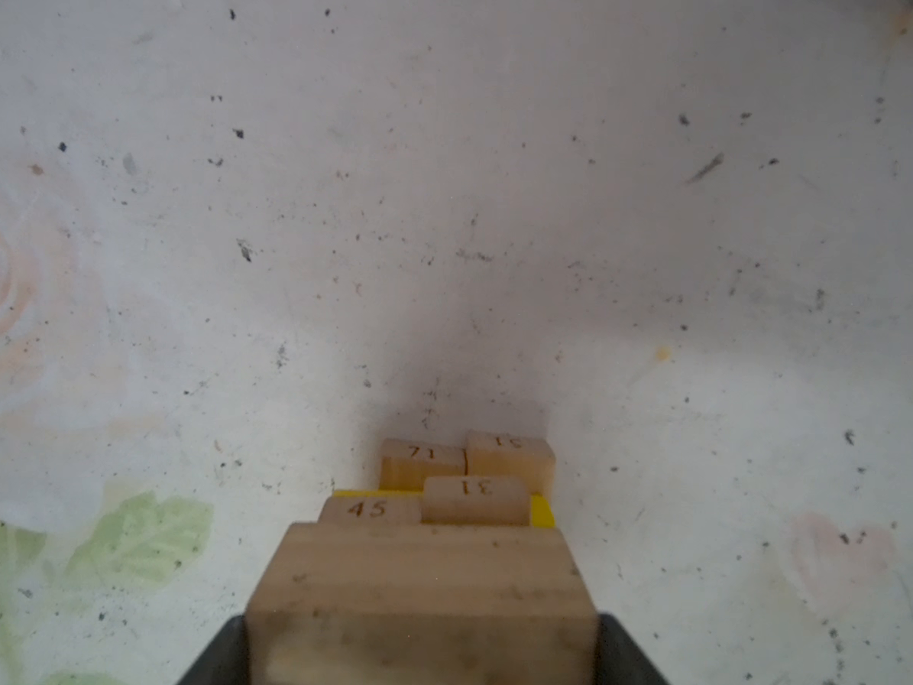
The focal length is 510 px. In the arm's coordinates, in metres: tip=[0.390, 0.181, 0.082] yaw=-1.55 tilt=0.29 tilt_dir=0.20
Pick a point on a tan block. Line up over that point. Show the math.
Tan block: at (500, 452)
Spot straight below the gripper: (417, 645)
Gap right in the picture ≈ 0.021 m
Gap up in the picture ≈ 0.012 m
Picture right, in the arm's axes = (cos(yaw), sin(yaw)) = (cos(-1.55), sin(-1.55)) = (0.021, -1.000)
Picture up, in the arm's axes = (-sin(yaw), cos(yaw)) = (1.000, 0.021)
Move = gap right × picture right + gap up × picture up = 0.021 × (0.021, -1.000) + 0.012 × (1.000, 0.021) = (0.012, -0.021) m
Target = tip + move = (0.390, 0.181) + (0.012, -0.021) = (0.402, 0.160) m
Distance to move = √(0.012² + (-0.021)²) = 0.024 m
Lined up before the move (within 0.02 m)? 0.024 ≥ 0.02, so no
